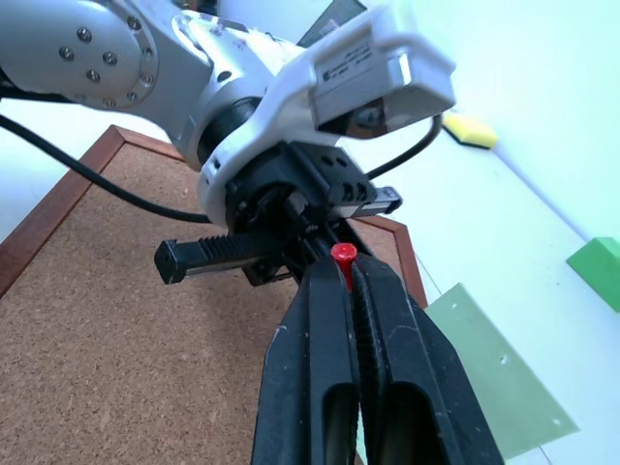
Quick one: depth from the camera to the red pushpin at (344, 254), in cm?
9.6
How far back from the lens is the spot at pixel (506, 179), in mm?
663
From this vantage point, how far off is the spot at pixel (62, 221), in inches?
9.3
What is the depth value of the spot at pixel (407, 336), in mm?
65
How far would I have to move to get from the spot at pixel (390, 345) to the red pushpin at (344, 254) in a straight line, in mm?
36
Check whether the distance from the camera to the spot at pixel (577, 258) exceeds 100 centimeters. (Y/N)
N
